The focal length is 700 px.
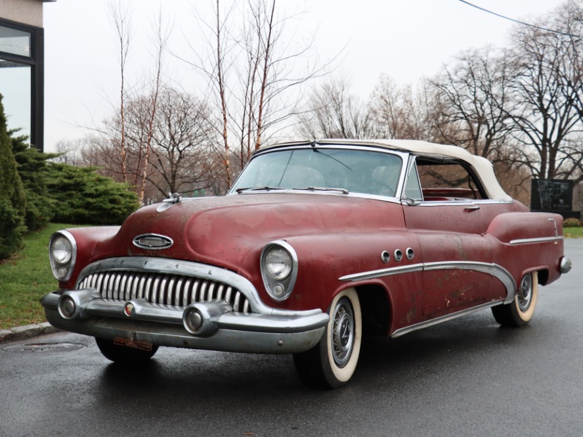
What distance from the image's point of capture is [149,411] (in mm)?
4212

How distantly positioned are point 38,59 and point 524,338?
1431cm

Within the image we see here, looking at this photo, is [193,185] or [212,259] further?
[193,185]

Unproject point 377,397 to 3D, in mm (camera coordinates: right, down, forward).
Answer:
(559, 1167, 4591)

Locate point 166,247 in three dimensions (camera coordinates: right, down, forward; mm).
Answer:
(-782, 178, 4388)

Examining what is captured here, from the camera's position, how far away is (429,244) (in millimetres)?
5443

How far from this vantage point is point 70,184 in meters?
16.7

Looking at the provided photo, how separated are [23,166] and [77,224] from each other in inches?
104

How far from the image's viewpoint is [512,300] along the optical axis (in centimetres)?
680

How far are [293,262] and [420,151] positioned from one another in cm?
238

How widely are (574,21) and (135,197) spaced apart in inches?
1363

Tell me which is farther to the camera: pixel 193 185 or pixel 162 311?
pixel 193 185

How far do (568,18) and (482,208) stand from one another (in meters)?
40.4

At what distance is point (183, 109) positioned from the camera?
99.6 ft

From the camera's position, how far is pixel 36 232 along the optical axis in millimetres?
13467

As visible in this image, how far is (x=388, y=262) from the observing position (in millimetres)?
4904

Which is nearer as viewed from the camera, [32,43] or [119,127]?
[32,43]

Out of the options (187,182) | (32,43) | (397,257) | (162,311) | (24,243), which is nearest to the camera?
(162,311)

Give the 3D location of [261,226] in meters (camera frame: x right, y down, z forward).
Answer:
(-0.19, 0.05, 4.53)

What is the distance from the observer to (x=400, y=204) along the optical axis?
5.57 m

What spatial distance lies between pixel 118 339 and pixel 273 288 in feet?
3.45

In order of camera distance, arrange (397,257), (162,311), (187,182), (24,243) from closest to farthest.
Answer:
1. (162,311)
2. (397,257)
3. (24,243)
4. (187,182)

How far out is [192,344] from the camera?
161 inches
